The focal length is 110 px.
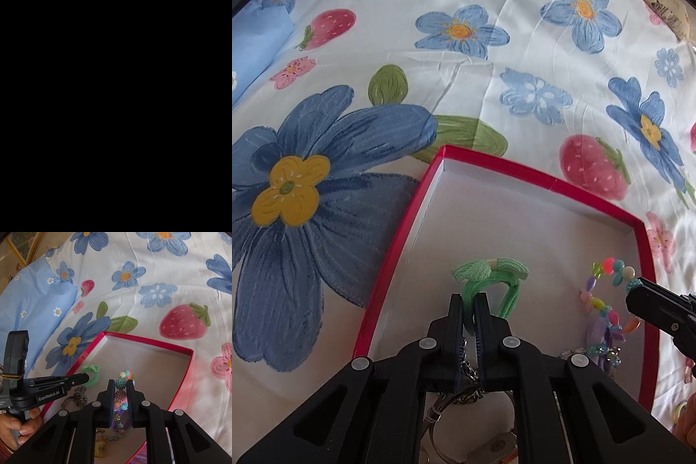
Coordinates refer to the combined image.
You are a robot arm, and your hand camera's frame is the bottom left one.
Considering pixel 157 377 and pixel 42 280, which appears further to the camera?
pixel 42 280

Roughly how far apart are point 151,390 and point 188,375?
0.061m

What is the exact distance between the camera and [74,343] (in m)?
0.346

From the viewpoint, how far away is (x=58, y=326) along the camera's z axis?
19.64 inches

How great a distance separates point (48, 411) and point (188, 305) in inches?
16.55

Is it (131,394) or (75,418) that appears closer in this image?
(75,418)

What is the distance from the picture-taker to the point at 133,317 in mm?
285

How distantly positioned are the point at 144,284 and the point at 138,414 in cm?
36.1

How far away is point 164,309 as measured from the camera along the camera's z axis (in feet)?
0.790

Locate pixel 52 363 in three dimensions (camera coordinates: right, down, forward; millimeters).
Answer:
(-230, 52, 349)

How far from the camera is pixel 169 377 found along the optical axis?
14.5 centimetres

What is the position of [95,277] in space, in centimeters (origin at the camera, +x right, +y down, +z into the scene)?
(-10.0, -33.6, 44.1)

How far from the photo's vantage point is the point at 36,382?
6.10 inches

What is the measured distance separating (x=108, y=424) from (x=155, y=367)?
12.8 cm

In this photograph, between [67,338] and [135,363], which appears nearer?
[135,363]

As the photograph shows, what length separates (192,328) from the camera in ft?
0.558

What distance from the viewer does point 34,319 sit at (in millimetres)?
458
